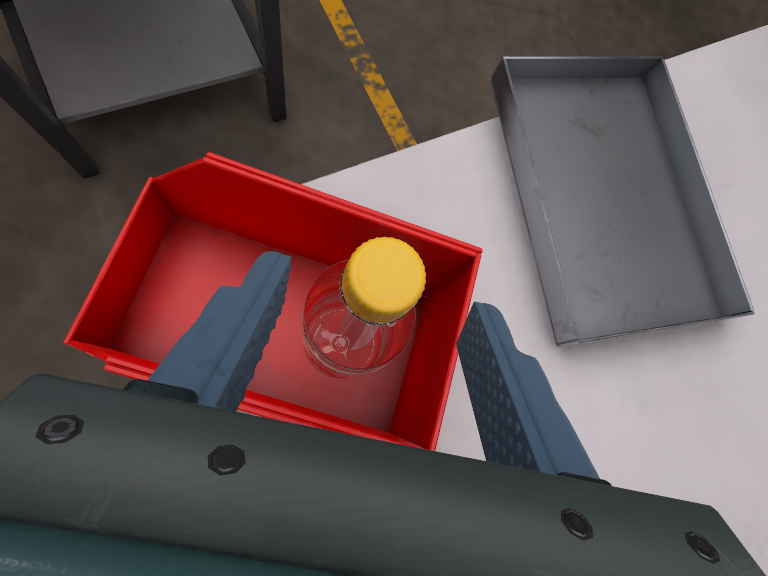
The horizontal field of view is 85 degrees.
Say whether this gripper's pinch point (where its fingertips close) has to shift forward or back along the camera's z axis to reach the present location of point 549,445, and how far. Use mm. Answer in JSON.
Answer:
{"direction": "back", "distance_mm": 60}

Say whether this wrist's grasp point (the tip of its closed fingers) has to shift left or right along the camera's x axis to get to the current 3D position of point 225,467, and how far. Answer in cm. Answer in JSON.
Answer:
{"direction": "left", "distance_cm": 1.8}

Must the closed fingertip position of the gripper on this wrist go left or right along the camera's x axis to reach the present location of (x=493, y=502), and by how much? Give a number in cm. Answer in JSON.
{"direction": "right", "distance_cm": 1.8}

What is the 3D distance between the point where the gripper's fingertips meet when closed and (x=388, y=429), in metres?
0.231

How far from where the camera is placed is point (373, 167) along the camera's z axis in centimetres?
41.6

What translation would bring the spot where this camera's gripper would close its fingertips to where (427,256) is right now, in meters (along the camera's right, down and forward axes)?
(0.032, -0.027, 0.142)

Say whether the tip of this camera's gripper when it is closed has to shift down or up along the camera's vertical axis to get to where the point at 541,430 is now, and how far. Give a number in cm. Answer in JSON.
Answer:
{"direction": "down", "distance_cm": 2.8}

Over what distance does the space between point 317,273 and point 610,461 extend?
1.043ft

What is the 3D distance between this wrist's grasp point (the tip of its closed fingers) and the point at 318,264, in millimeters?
234

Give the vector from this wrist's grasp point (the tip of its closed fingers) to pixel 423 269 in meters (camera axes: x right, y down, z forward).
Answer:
(0.017, -0.012, 0.009)

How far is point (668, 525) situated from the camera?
0.066 metres

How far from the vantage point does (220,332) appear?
3.83 inches

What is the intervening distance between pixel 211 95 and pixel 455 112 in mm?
745

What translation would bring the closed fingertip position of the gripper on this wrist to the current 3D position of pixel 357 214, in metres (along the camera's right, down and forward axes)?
(-0.015, -0.052, 0.113)

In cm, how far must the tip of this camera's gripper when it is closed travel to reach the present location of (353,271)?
1.5

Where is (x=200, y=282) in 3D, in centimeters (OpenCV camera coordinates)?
(-15.5, -0.5, 35.6)

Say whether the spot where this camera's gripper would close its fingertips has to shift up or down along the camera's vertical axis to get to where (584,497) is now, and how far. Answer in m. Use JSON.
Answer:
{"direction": "down", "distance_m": 0.028}

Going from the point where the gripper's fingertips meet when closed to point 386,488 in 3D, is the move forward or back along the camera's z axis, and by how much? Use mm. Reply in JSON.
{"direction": "back", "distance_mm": 95}

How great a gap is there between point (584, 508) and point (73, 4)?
1429 mm

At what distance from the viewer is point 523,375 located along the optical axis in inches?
4.53
